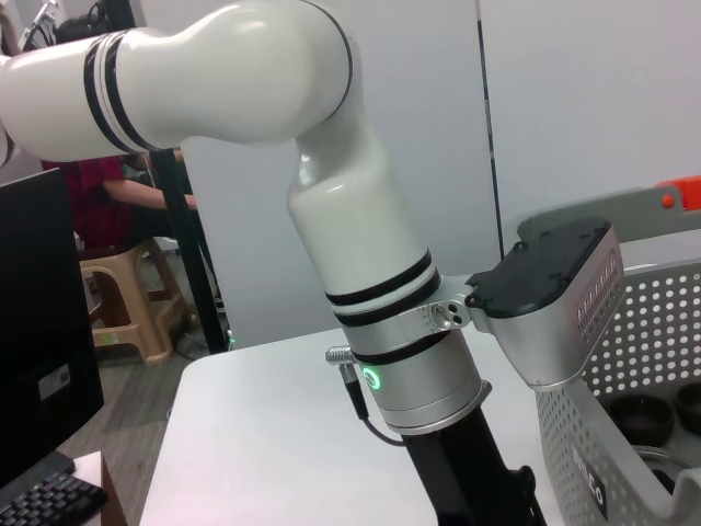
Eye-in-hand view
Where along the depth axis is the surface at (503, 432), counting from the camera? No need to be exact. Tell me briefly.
From the lens, the surface at (503, 432) is about 0.56 metres away.

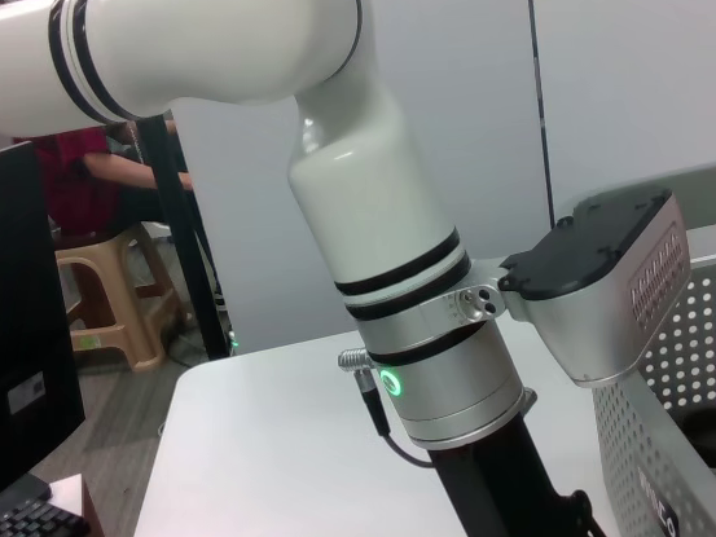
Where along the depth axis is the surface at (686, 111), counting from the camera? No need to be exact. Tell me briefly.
From the lens, the surface at (686, 111) is about 0.83 metres away.

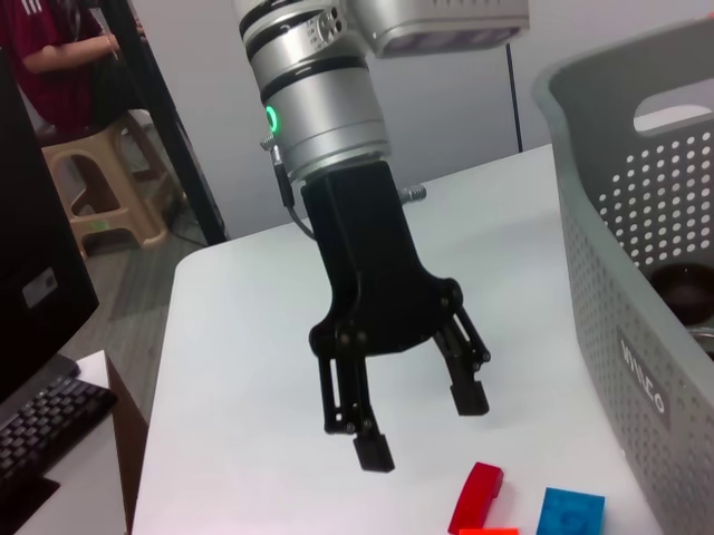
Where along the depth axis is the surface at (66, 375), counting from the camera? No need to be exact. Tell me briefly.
From the lens, the surface at (66, 375) is about 0.92 metres away.

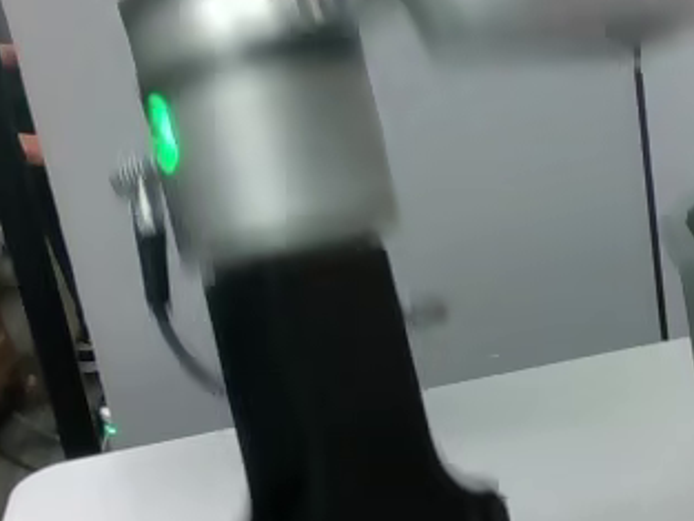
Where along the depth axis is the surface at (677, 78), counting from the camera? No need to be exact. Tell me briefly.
From the lens, the surface at (677, 78) is about 0.86 metres away.

